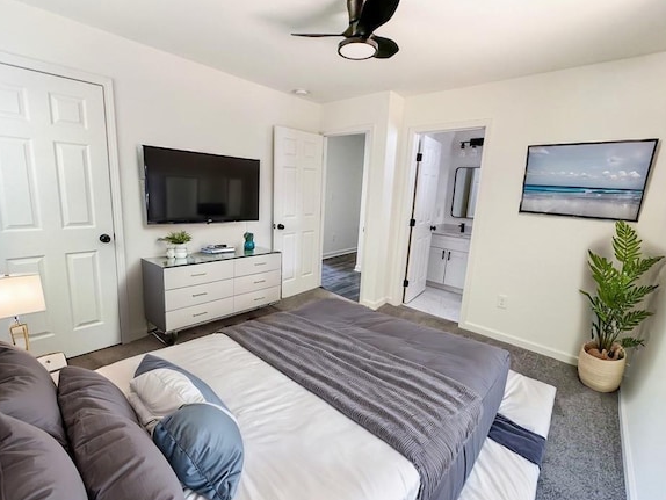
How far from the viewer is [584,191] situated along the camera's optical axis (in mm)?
2495

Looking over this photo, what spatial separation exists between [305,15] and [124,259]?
7.53 feet

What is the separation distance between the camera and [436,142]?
3.87 metres

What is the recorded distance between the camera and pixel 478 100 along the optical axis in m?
2.92

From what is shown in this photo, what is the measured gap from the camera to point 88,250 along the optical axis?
2.32 m

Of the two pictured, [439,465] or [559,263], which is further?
[559,263]

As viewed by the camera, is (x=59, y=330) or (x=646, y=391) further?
(x=59, y=330)

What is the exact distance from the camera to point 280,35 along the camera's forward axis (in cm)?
210

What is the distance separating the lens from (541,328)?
283cm

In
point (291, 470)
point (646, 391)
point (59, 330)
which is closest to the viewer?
point (291, 470)

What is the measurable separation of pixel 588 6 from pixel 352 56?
1285 mm

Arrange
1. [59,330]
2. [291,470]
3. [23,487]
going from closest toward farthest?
1. [23,487]
2. [291,470]
3. [59,330]

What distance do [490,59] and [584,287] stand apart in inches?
77.6

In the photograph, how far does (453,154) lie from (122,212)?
4135mm

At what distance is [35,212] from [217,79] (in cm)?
184

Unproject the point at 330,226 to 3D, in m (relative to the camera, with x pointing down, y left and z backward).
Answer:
(-0.47, 0.07, -6.02)

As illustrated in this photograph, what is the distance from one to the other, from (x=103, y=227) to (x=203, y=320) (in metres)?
1.10

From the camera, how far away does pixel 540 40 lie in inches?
79.9

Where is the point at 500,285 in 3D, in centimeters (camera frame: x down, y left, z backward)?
(34, -160, -302)

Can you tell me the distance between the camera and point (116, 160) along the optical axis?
2341mm

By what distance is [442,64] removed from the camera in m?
2.48

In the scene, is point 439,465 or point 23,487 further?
point 439,465

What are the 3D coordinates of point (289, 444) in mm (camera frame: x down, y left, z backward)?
(665, 152, -1077)
